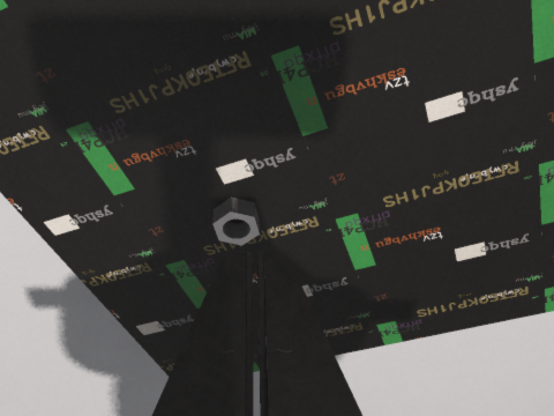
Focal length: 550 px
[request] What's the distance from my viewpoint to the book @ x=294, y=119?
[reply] 14.9 cm
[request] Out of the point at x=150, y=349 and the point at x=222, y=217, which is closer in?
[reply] The point at x=222, y=217
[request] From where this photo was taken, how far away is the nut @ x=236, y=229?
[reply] 17.2 cm
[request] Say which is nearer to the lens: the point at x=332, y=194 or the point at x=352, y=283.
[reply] The point at x=332, y=194
